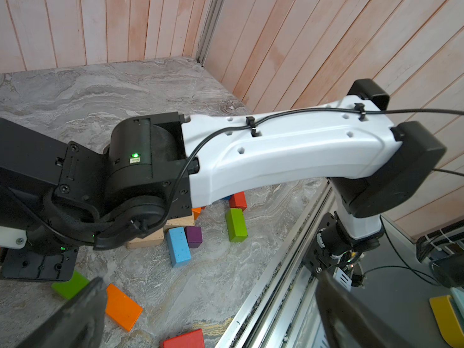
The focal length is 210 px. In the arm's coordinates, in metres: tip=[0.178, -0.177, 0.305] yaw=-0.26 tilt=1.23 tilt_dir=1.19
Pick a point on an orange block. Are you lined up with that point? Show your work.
Orange block: at (122, 310)
Going straight down, the gripper lands at: (143, 343)
Error right in the picture ≈ -0.037 m
Error up in the picture ≈ 0.030 m
Picture right, in the arm's axes = (cos(yaw), sin(yaw)) = (cos(-0.26), sin(-0.26)) = (0.966, -0.257)
Picture up, in the arm's axes = (-sin(yaw), cos(yaw)) = (0.257, 0.966)
Move = error right × picture right + error up × picture up = -0.037 × (0.966, -0.257) + 0.030 × (0.257, 0.966) = (-0.028, 0.038) m
Goal = tip + move = (0.178, -0.177) + (-0.028, 0.038) = (0.150, -0.139) m
Distance to move = √((-0.028)² + 0.038²) = 0.047 m
Lined up (within 0.02 m)? 0.047 ≥ 0.02, so no
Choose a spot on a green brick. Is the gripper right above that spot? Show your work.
Green brick: at (234, 216)
Going straight down, the gripper lands at: (143, 343)
Error right in the picture ≈ 0.141 m
Error up in the picture ≈ 0.195 m
Picture right, in the arm's axes = (cos(yaw), sin(yaw)) = (cos(-0.26), sin(-0.26)) = (0.966, -0.257)
Picture up, in the arm's axes = (-sin(yaw), cos(yaw)) = (0.257, 0.966)
Move = error right × picture right + error up × picture up = 0.141 × (0.966, -0.257) + 0.195 × (0.257, 0.966) = (0.186, 0.152) m
Goal = tip + move = (0.178, -0.177) + (0.186, 0.152) = (0.364, -0.025) m
Distance to move = √(0.186² + 0.152²) = 0.240 m
Lined up (within 0.02 m)? 0.240 ≥ 0.02, so no
